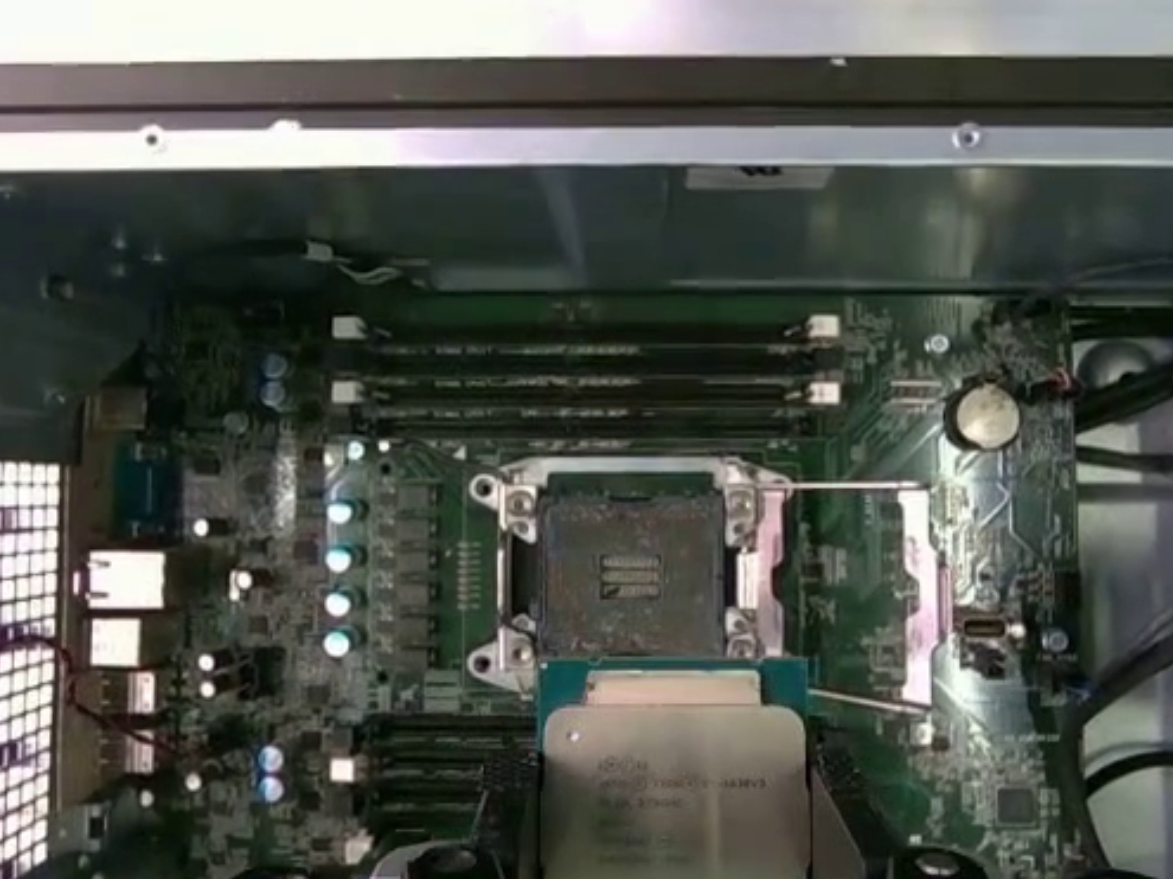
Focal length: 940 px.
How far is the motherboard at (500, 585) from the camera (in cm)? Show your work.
Real size ≈ 28.2 cm
Edges: (172, 582), (1077, 592)
Size in the image = √((1077 − 172)² + (592 − 582)²) = 905 px
Distance = focal length × real size / size in the image = 940 × 28.2 / 905 = 29.3 cm
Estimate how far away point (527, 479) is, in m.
0.301
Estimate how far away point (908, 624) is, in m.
0.297
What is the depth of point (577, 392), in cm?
30.3
